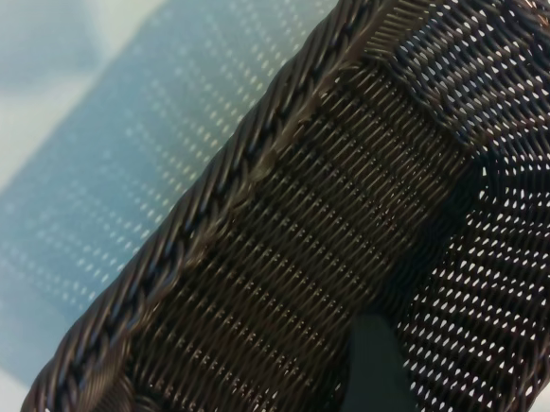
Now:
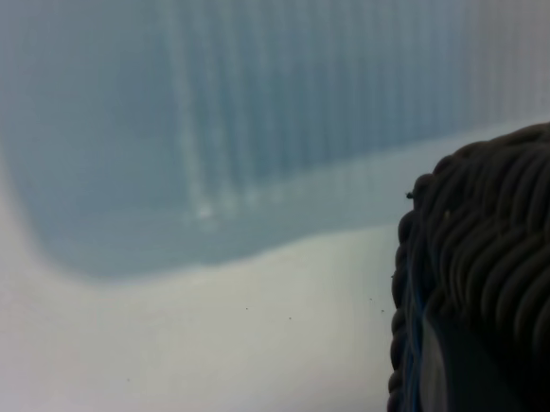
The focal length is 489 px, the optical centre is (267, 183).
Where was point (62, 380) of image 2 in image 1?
out of view
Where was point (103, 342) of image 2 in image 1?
out of view
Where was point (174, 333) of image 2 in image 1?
out of view
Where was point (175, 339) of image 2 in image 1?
out of view
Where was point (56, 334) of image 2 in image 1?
out of view
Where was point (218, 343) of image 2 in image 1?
out of view
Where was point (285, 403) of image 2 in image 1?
out of view
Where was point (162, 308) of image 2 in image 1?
out of view
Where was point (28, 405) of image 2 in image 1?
out of view
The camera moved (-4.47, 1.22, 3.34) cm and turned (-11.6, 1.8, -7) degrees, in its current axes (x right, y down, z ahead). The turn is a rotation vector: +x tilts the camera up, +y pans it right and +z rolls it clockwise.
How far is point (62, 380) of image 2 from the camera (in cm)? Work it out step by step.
Same point in image 1: out of view, so can't triangulate
Estimated depth: about 23.5 cm
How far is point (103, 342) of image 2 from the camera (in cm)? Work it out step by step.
Same point in image 1: out of view, so can't triangulate
Estimated depth: about 23.7 cm
